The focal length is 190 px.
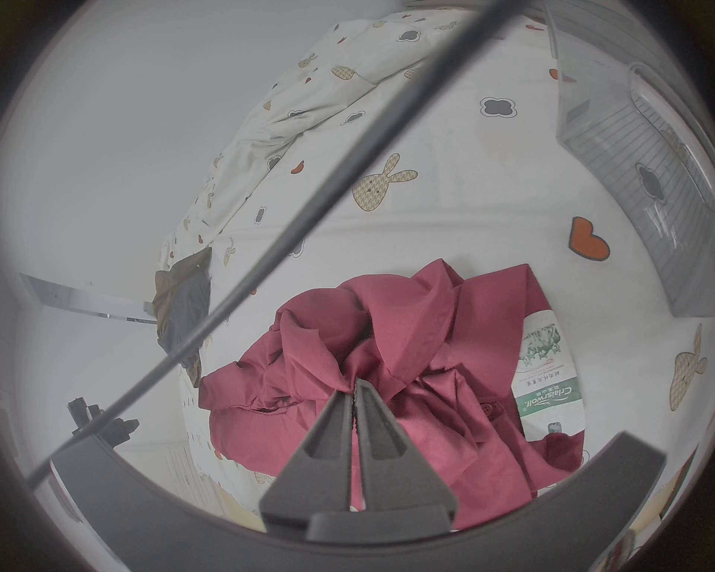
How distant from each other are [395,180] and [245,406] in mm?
387

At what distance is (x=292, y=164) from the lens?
35.6 cm

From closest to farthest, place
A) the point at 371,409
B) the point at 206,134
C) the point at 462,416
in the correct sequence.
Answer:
the point at 371,409 < the point at 462,416 < the point at 206,134

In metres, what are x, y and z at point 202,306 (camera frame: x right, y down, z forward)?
(-0.486, 0.064, 0.508)

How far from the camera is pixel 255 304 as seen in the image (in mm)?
335

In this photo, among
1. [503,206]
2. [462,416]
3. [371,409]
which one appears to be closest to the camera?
[371,409]

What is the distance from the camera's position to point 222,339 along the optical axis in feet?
1.36

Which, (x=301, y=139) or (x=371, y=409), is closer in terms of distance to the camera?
(x=371, y=409)

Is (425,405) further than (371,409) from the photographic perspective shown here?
Yes

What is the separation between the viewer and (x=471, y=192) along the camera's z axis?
156 mm

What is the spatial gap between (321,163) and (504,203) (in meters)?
0.28

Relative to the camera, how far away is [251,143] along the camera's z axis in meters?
0.37

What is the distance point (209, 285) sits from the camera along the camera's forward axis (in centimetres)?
54.7

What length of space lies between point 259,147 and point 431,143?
41.8 centimetres

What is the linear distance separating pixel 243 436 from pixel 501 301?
15.96 inches

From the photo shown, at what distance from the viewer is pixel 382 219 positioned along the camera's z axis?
207 mm

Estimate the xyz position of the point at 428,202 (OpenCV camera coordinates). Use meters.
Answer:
(0.072, -0.084, 0.180)

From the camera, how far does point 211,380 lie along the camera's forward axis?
0.33 metres

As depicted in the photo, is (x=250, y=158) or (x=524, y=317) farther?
(x=250, y=158)

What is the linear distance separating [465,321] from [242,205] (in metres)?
0.62

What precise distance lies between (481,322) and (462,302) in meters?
0.02

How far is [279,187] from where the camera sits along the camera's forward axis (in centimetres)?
36.6

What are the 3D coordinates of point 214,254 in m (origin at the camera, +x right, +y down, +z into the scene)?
(-0.497, -0.109, 0.576)
